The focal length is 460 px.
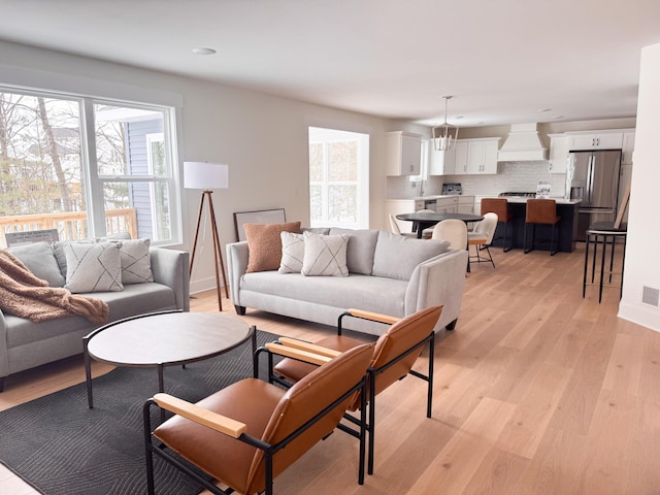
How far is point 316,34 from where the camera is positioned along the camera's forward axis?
136 inches

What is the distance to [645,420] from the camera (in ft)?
8.13

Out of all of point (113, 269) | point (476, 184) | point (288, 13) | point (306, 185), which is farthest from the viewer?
point (476, 184)

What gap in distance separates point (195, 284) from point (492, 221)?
425cm

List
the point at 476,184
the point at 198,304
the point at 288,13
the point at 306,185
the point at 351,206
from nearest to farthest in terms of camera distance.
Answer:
the point at 288,13 → the point at 198,304 → the point at 306,185 → the point at 351,206 → the point at 476,184

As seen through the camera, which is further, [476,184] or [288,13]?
[476,184]

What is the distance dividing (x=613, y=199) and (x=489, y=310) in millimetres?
5446

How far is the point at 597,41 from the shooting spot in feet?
12.3

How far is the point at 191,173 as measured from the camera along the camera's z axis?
4434mm

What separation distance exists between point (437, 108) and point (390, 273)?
14.5 feet

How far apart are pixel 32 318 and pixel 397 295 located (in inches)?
96.6

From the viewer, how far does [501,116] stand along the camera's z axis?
8273 mm

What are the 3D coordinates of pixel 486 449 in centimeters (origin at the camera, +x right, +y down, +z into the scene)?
(76, 98, 222)

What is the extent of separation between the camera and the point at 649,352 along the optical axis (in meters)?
3.43

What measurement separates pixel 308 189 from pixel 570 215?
440cm

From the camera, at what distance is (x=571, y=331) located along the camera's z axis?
12.8ft

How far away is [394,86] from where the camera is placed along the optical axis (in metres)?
5.49

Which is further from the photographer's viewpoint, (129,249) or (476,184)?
(476,184)

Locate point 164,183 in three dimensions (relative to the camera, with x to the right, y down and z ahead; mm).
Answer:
(-1789, -697, 4949)

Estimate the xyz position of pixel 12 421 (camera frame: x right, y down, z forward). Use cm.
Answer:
(-171, 94, 246)

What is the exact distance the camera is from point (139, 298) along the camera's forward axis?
11.6 feet

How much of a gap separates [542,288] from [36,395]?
5028mm

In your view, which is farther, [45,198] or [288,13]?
[45,198]
